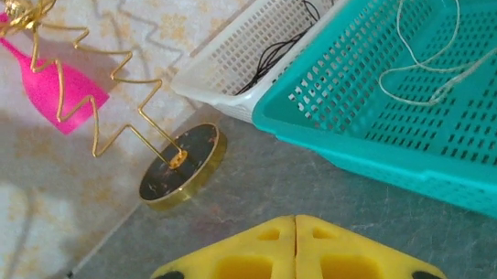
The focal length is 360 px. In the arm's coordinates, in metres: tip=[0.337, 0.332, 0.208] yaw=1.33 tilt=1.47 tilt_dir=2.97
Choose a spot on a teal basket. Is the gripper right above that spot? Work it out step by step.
Teal basket: at (411, 174)
Where the gripper would land: below the picture
Gap right in the picture ≈ 0.020 m
Gap up in the picture ≈ 0.085 m
Picture right, in the arm's axes = (cos(yaw), sin(yaw)) = (cos(1.33), sin(1.33)) = (0.238, 0.971)
Picture up, in the arm's axes = (-sin(yaw), cos(yaw)) = (-0.971, 0.238)
Move = gap right · picture right + gap up · picture up = 0.020 · (0.238, 0.971) + 0.085 · (-0.971, 0.238) = (-0.078, 0.040) m
New position = tip + move = (0.337, 0.332) + (-0.078, 0.040) = (0.259, 0.372) m
Length of the move = √((-0.078)² + 0.040²) = 0.088 m
Lined up (within 0.02 m)? 0.088 ≥ 0.02, so no
